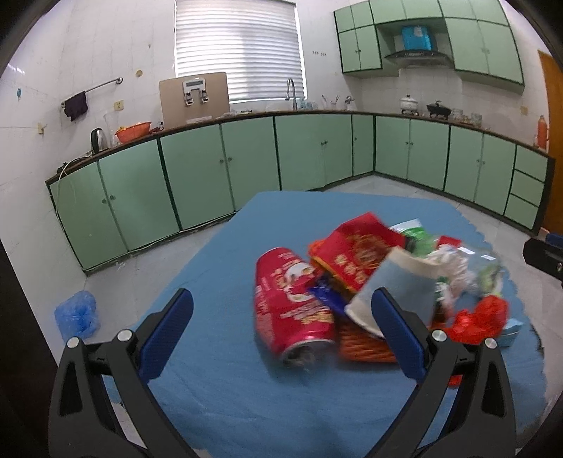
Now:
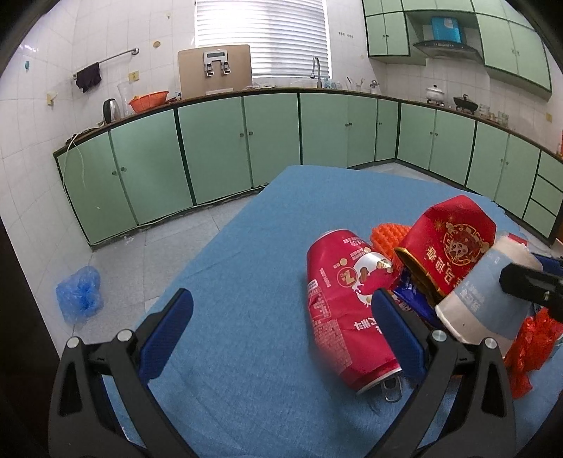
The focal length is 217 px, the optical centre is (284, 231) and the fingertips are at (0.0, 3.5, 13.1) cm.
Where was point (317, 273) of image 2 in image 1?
[260, 281]
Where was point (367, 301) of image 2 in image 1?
[295, 298]
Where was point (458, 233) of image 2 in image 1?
[366, 242]
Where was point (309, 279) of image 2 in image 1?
[256, 285]
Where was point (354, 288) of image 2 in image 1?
[286, 290]
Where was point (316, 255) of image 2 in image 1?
[260, 268]
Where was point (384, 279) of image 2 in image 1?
[306, 282]
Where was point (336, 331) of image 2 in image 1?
[270, 321]
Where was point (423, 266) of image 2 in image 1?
[332, 270]
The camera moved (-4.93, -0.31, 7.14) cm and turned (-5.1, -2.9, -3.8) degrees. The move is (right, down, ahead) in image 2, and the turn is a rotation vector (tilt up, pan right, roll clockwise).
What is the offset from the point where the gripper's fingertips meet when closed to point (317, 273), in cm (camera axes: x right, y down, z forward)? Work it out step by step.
Match in image 1: (260, 281)
Lens distortion: small
Without the rotation = (260, 281) rotated by (5.1, 2.9, 3.8) degrees = (269, 260)
Shift in x = 269 - 317 = -48 px
Pixels from centre = 269 - 284 = -15 px
Depth = (focal length · move right - pixels from centre · move ahead) / shift = (217 · (-4.93) - (-15) · 7.14) / (-48) = (-1069.81 - (-107.1)) / (-48) = -962.71 / (-48) = 20.1 cm
Right of the camera ≈ 3.2 cm
Down from the camera ≈ 4.0 cm
From the fingertips = (right, down, depth) - fingertips = (3.2, 4.0, 20.1) - (0.0, 3.5, 13.1) = (3.2, 0.5, 7.0) cm
Is that point where the fingertips would close? no
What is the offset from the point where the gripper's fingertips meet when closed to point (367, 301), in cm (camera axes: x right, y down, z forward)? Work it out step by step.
Match in image 1: (295, 298)
Lens distortion: too large to triangulate
Depth ≈ 15.5 cm
Right of the camera ≈ 6.6 cm
Down from the camera ≈ 5.5 cm
From the fingertips = (right, down, depth) - fingertips = (6.6, 5.5, 15.5) - (0.0, 3.5, 13.1) = (6.6, 2.0, 2.4) cm
Is that point where the fingertips would close? no
